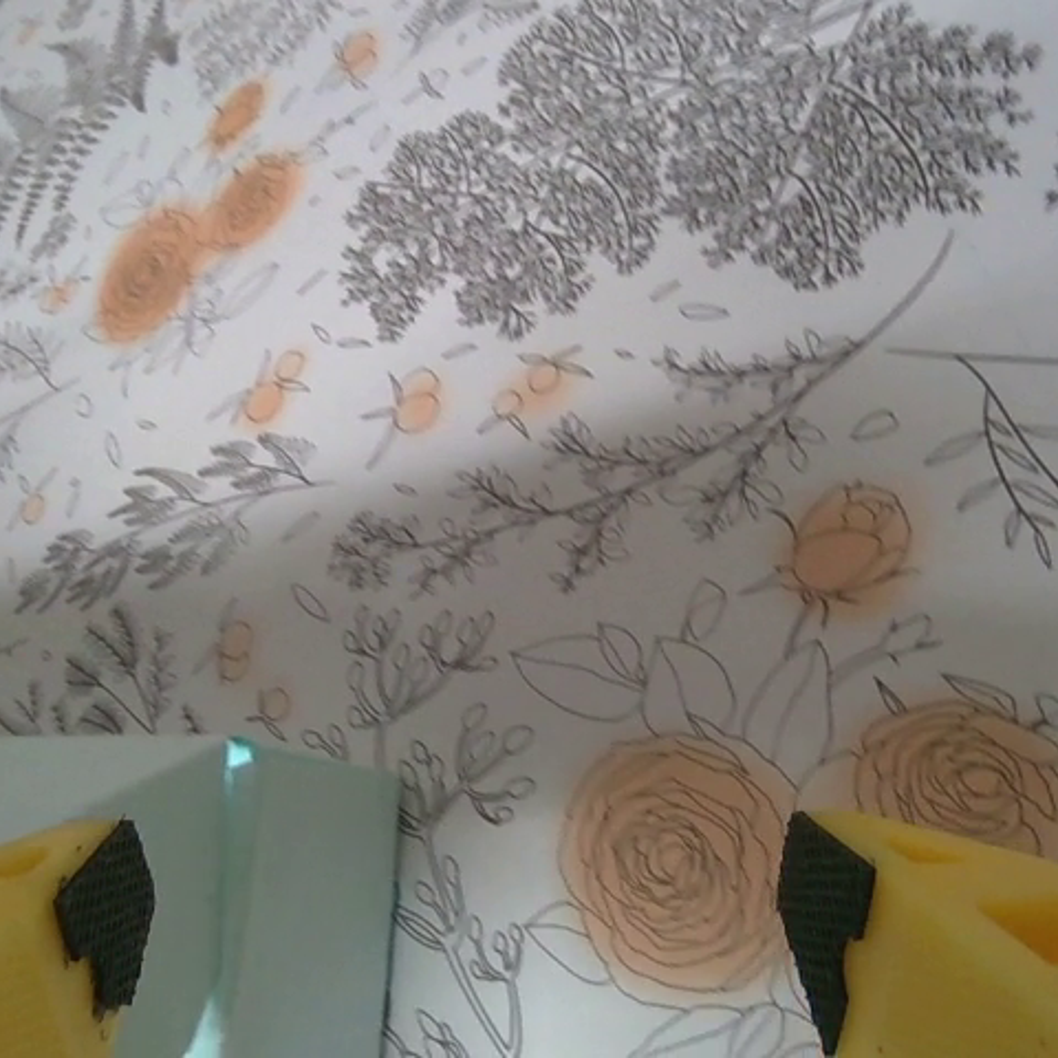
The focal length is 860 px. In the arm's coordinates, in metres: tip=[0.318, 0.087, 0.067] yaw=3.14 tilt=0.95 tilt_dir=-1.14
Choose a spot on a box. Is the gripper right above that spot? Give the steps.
Box: pixel (270, 847)
Where the gripper would land: (641, 861)
Gap right in the picture ≈ -0.042 m
Gap up in the picture ≈ 0.002 m
Picture right, in the arm's axes = (cos(yaw), sin(yaw)) = (cos(3.14), sin(3.14)) = (-1.000, 0.002)
Picture up, in the arm's axes = (-sin(yaw), cos(yaw)) = (-0.002, -1.000)
Move = gap right · picture right + gap up · picture up = -0.042 · (-1.000, 0.002) + 0.002 · (-0.002, -1.000) = (0.042, -0.002) m
New position = tip + move = (0.318, 0.087) + (0.042, -0.002) = (0.360, 0.085) m
Distance to move = √(0.042² + (-0.002)²) = 0.042 m
Lined up (within 0.02 m)? 0.042 ≥ 0.02, so no
